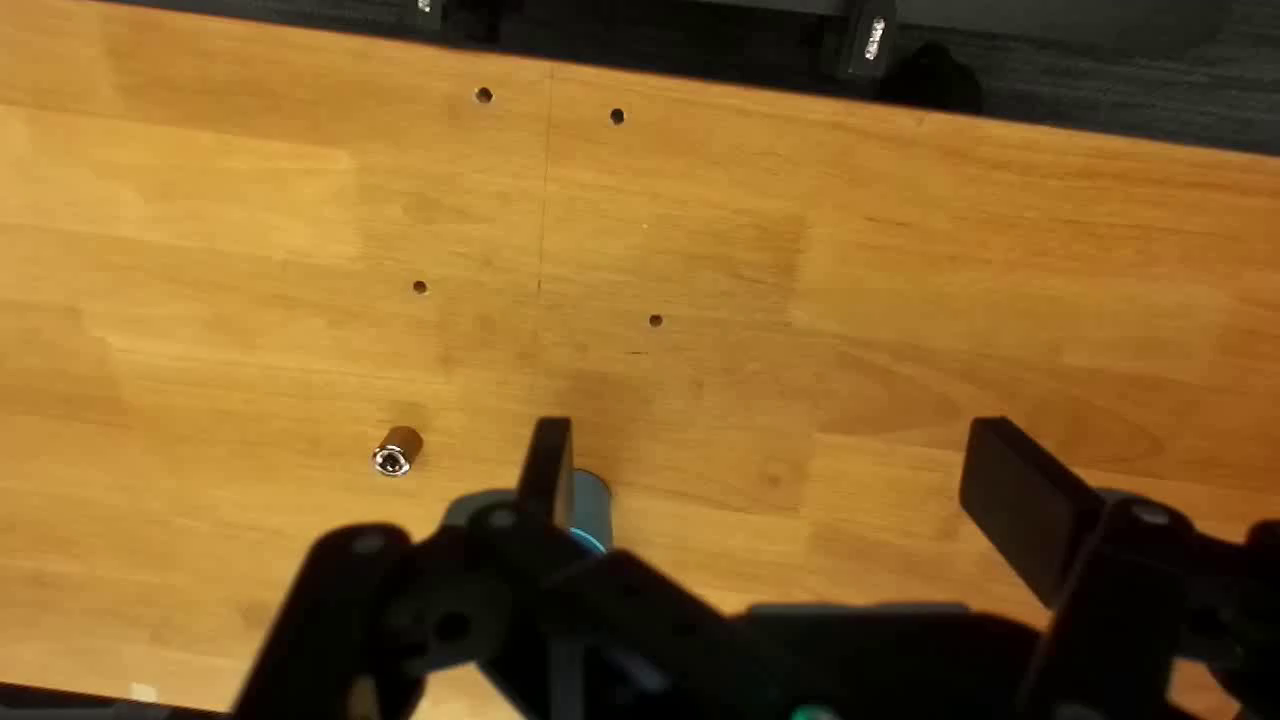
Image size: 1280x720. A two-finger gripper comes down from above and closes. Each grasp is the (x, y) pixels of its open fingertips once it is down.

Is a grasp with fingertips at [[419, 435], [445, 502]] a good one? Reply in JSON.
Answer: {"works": false, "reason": "finger_hits_object"}

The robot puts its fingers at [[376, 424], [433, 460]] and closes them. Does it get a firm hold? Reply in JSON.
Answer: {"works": true}

